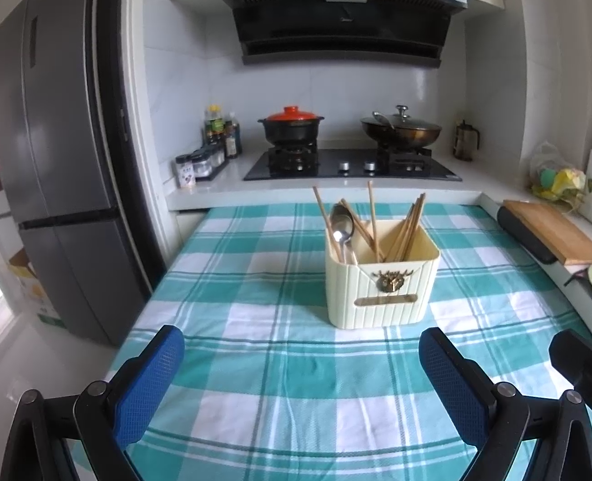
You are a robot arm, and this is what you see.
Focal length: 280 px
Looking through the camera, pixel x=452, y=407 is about 7.3 cm away.
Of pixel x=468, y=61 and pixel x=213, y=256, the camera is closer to pixel x=213, y=256.
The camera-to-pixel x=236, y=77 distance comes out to 115.8 cm.
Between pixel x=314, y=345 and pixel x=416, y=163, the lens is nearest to pixel x=314, y=345.
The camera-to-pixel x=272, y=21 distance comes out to 87.6 cm.
